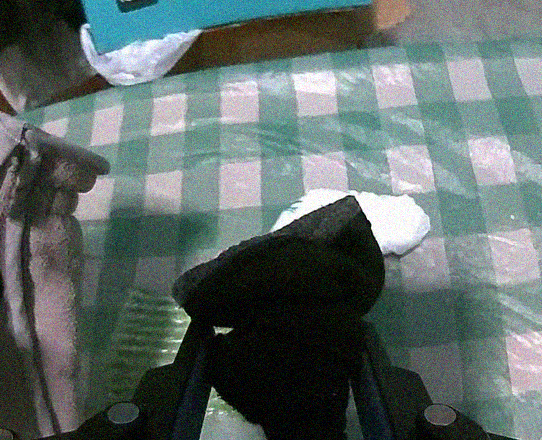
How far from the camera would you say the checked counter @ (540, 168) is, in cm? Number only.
25.3
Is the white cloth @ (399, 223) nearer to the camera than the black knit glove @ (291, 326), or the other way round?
black knit glove
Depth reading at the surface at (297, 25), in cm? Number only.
49.1
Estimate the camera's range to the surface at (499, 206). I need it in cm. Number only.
25.4
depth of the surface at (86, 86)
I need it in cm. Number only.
80.6
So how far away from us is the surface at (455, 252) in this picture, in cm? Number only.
25.1
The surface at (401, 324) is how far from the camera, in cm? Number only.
24.0
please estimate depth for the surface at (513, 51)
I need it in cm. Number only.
28.6
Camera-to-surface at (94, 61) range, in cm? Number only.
49.7
